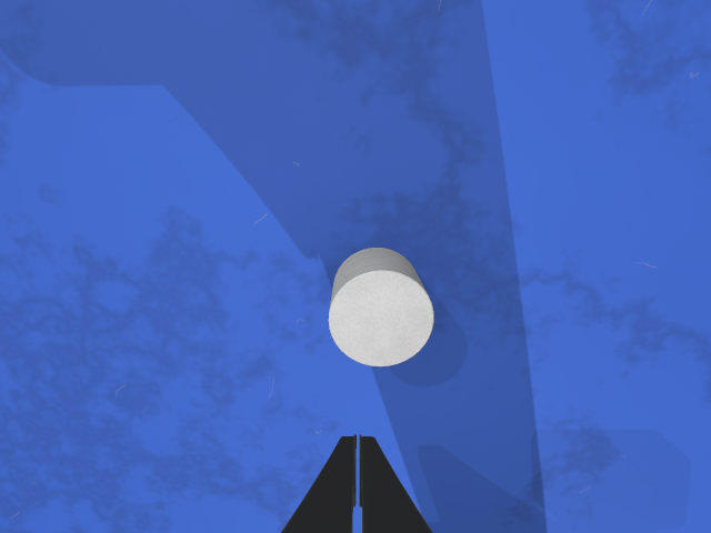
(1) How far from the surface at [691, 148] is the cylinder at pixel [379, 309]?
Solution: 13.4 cm
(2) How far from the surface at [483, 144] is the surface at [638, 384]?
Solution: 13.4 cm
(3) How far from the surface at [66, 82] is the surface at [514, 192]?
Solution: 17.1 cm
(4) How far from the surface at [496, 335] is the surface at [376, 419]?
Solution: 6.8 cm
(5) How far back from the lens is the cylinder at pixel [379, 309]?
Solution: 12.5 cm
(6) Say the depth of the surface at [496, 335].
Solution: 16.4 cm
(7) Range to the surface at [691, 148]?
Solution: 14.1 cm
